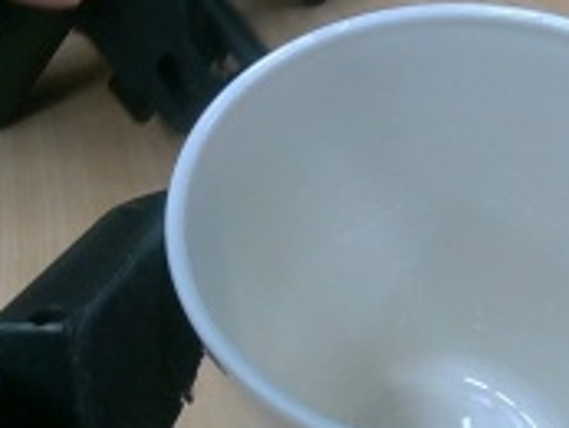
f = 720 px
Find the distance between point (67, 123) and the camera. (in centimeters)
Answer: 26.7 cm
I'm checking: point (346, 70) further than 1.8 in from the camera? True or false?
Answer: true
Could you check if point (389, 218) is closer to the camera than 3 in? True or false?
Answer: false
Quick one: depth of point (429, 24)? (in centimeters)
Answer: 9.4 cm
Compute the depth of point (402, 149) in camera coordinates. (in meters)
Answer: 0.109 m
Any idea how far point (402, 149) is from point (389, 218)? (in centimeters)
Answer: 1.5 cm
